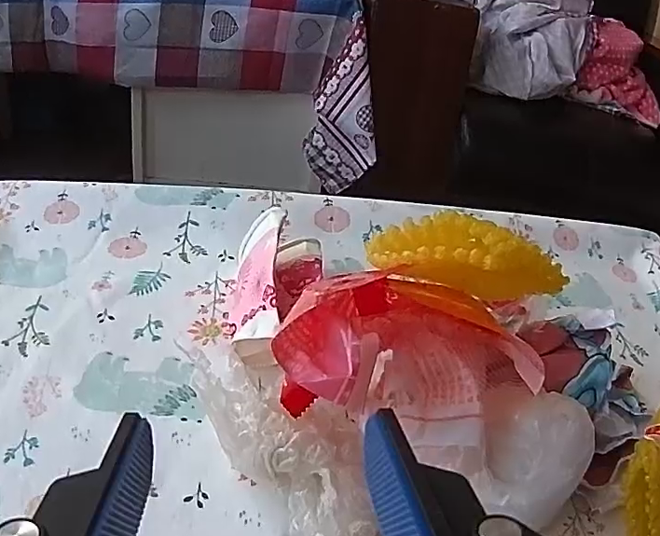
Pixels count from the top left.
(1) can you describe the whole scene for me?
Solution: a pile of crumpled plastic bags and wrappers sits on a table with a white printed cover, along with a bumpy yellow object. two gripper fingers with blue ridged pads reach in from the bottom. behind it there's another surface with a checked cloth, and some bundled fabric or bags on a dark seat.
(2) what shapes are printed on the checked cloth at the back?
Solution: it has hearts printed on it.
(3) Distance of the floral-cloth table near (43, 358) from the lens? Report lengths in cm. No need to be exact.
Solution: Depth: 26 centimeters.
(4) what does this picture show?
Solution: a gripper reaching toward a messy heap of plastic wrappers and other odds and ends on a covered table.
(5) Say the depth of the spot at (116, 215). Report lengths in cm. No need to be exact.
Solution: It's 35 centimeters away.
